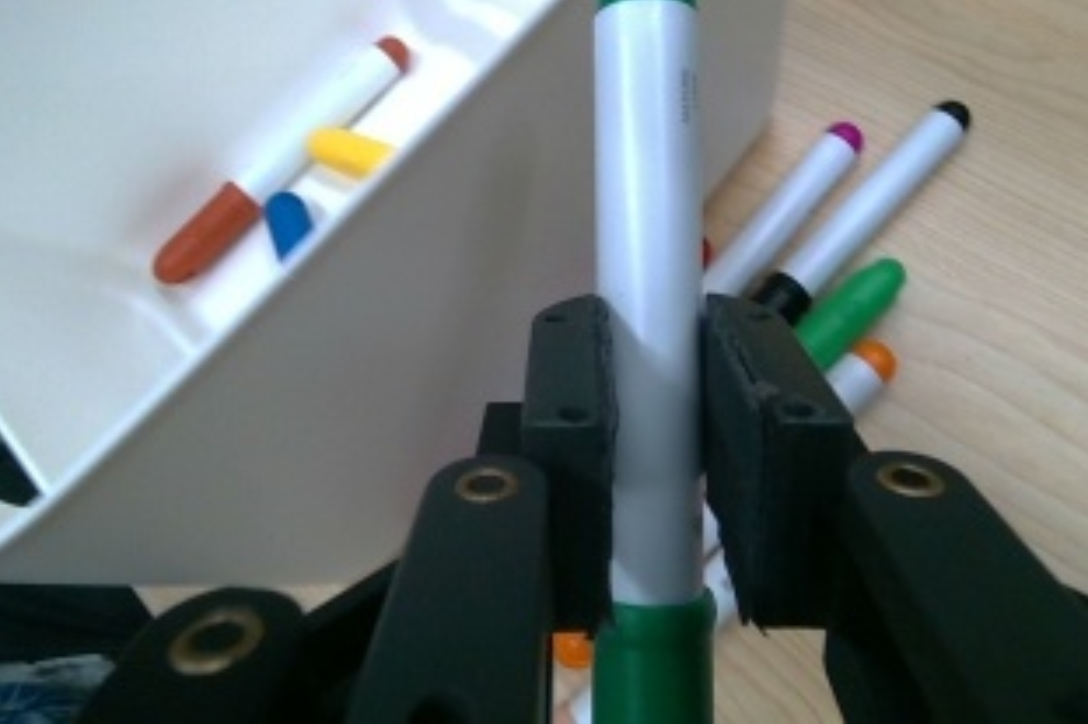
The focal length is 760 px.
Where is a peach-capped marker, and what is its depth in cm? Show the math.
Position in the image: (355, 75)
Edge pixels: (153, 272), (391, 35)
Apparent size = √((391 − 153)² + (272 − 35)²) = 336 px
Physical size ≈ 13.1 cm
Distance = focal length × physical size ÷ apparent size = 760 × 13.1 ÷ 336 = 29.6 cm
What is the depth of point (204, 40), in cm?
27.1
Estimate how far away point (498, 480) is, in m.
0.070
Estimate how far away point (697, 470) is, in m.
0.095
